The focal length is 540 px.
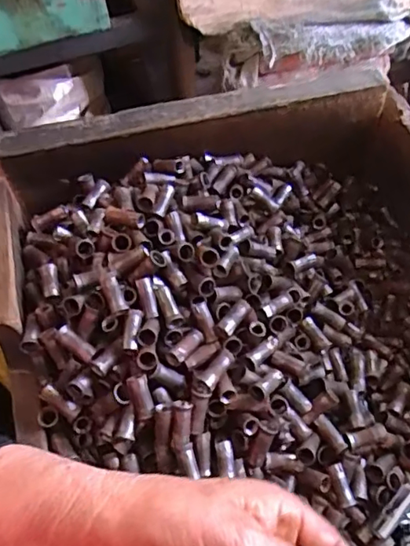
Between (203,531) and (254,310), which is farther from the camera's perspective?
(254,310)

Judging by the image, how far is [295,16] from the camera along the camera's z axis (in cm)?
81.5

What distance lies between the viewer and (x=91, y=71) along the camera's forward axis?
0.934 m

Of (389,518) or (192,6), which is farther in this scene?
(192,6)

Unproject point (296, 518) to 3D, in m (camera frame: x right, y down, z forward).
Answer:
(0.045, 0.119, 0.263)

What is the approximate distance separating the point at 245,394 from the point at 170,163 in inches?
7.05

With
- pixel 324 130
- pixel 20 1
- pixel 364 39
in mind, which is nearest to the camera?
pixel 324 130

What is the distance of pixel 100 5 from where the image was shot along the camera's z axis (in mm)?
764

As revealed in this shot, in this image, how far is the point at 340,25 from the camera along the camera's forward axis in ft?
2.629

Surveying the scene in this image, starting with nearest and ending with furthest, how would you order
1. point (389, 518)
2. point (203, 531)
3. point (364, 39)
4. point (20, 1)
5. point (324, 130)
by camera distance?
point (203, 531), point (389, 518), point (324, 130), point (20, 1), point (364, 39)

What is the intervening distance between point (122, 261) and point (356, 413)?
0.575ft

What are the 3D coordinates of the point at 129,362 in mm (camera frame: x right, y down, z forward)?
(-43, 52, 321)

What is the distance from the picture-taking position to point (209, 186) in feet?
1.318

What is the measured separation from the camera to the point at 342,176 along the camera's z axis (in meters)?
0.476

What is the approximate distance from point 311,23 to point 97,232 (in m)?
0.590

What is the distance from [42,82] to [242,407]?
0.749m

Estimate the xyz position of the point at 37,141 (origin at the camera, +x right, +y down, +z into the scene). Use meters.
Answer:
(-0.117, -0.093, 0.392)

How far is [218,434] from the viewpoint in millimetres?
329

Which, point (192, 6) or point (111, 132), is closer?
point (111, 132)

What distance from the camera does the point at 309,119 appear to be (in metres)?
0.424

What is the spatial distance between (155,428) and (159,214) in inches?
5.60

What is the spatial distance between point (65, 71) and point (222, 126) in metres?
0.593

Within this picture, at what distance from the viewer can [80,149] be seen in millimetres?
396
